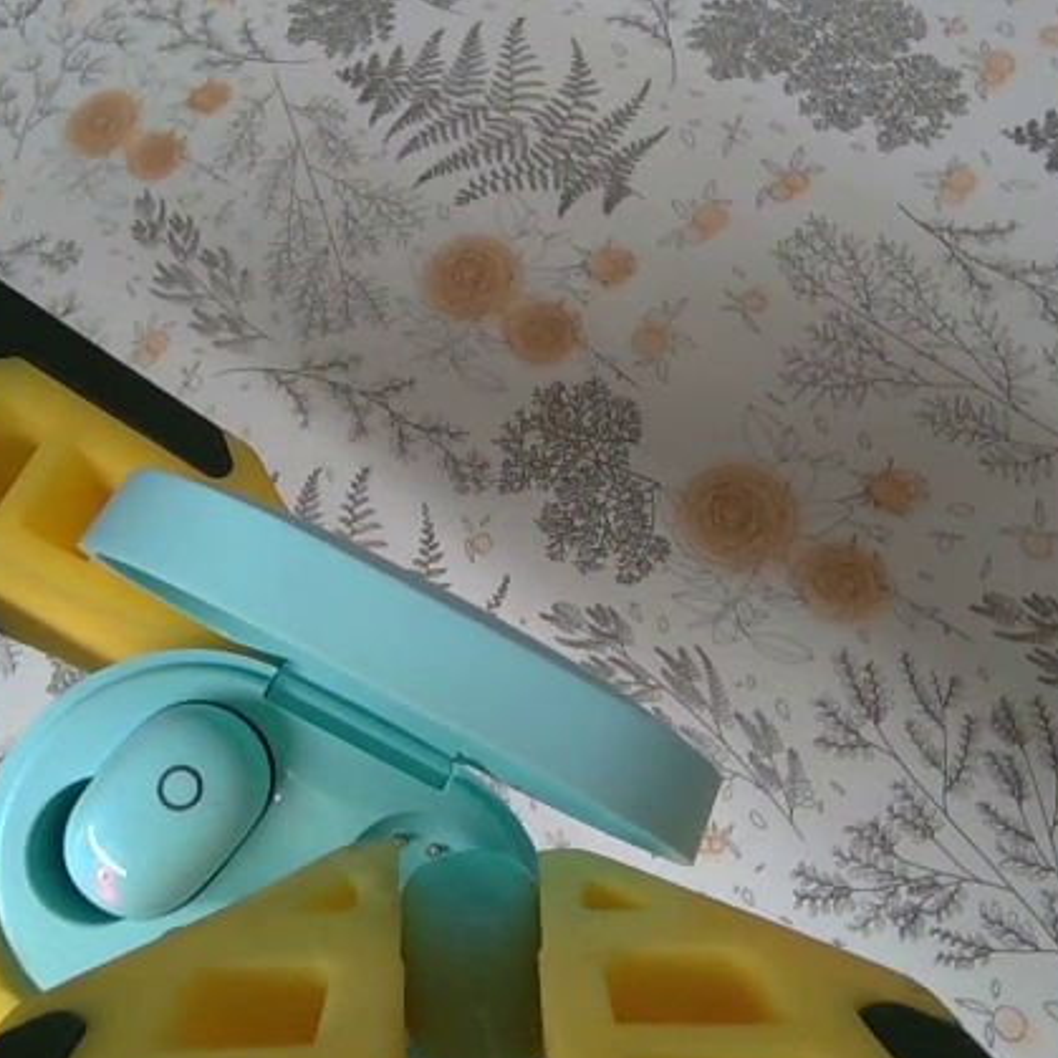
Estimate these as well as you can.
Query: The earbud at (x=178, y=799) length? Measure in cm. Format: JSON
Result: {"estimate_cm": 2.1}
